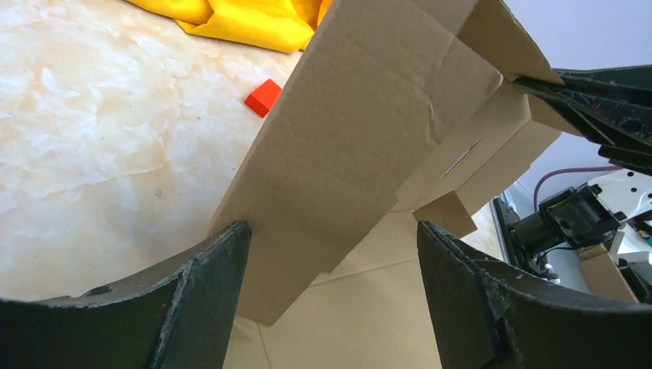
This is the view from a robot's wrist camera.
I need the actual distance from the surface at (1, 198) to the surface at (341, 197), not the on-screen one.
Just about 0.170 m.
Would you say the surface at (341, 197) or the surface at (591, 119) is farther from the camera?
The surface at (591, 119).
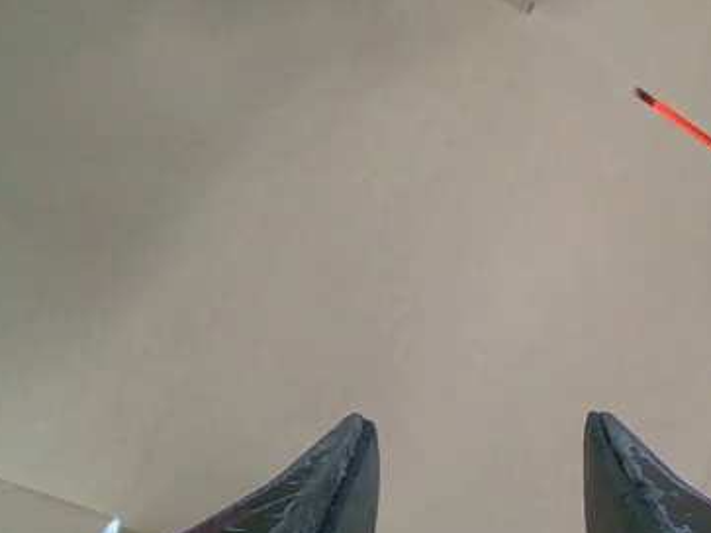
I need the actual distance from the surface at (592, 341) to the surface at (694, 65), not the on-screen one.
Just about 0.149 m.
